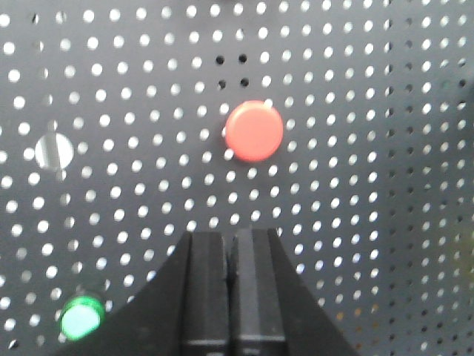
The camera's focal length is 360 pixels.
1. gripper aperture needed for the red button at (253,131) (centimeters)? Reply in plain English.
To fit around the red button at (253,131), the fingers should spread 4.0 centimeters.
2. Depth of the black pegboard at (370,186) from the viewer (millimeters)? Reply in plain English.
Relative to the camera, the black pegboard at (370,186) sits at a depth of 286 millimeters.
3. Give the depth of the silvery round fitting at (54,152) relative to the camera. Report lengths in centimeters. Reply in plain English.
The silvery round fitting at (54,152) is at a depth of 23.5 centimeters.
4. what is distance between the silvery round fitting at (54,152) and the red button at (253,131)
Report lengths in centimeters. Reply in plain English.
The distance from the silvery round fitting at (54,152) to the red button at (253,131) is 12.9 centimeters.
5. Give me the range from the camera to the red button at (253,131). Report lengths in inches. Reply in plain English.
The depth of the red button at (253,131) is 9.6 inches.
